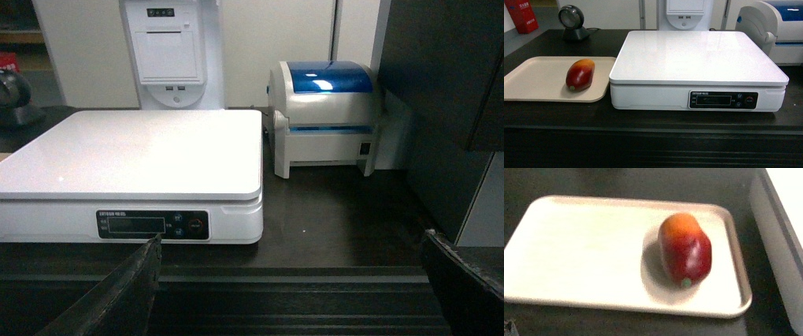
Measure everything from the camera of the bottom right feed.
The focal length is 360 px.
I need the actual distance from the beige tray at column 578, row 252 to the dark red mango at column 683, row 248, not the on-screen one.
14.8 centimetres.
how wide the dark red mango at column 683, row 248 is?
5.9 centimetres.
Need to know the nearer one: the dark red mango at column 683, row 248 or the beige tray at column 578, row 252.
The dark red mango.
